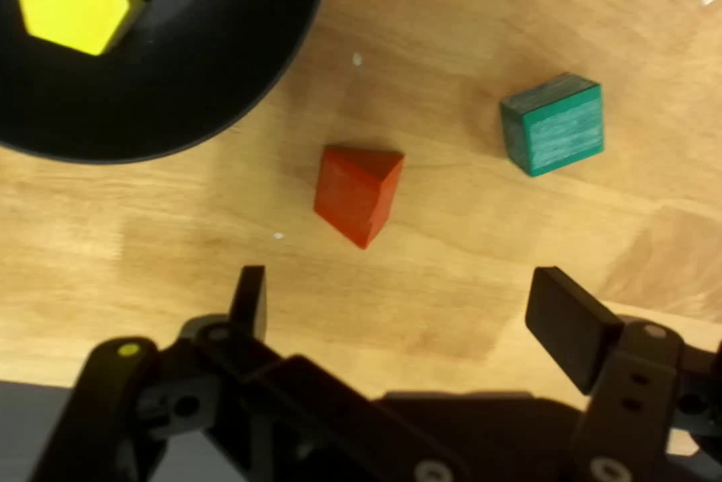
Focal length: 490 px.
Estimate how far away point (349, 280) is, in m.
0.32
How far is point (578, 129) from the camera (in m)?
0.25
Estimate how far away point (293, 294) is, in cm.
31.8
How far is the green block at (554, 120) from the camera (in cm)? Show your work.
Real span ≈ 4.4 cm
Edge pixels: (541, 84), (570, 163)
Span in the image = √((570 − 541)² + (163 − 84)²) = 84 px
Distance from the camera = focal length × real span ÷ span in the image = 490 × 4.4 ÷ 84 = 25.7 cm
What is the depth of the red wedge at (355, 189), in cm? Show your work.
Real span ≈ 4.8 cm
Edge pixels: (345, 235), (364, 149)
Span in the image = √((364 − 345)² + (235 − 149)²) = 88 px
Distance from the camera = focal length × real span ÷ span in the image = 490 × 4.8 ÷ 88 = 26.7 cm
